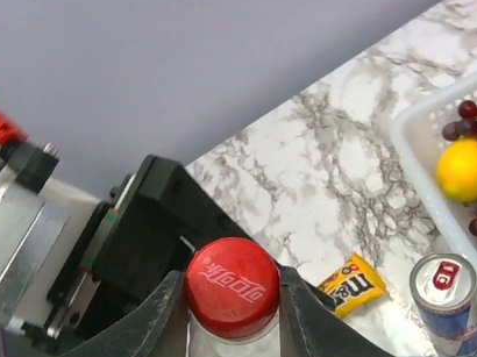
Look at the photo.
Trading the positions of the red cap at (x=230, y=275) and the yellow candy packet at (x=355, y=285), which of them, the red cap at (x=230, y=275) or the yellow candy packet at (x=355, y=285), moves to the left?
(a) the red cap
(b) the yellow candy packet
(b) the yellow candy packet
Cutting the print down the middle and keeping only the right piece, would you still have most of the yellow candy packet at (x=355, y=285)?
(a) yes
(b) no
(a) yes
If x increases rightward in the image, is the image x of the red cap at (x=230, y=275) minus the image x of the blue can at (x=445, y=288) positive or negative?
(a) positive
(b) negative
(b) negative
If the blue can at (x=445, y=288) were knocked straight sideways toward the farther of the photo's left and right edges, which edge would it head for, left or right?
(a) left
(b) right
(a) left
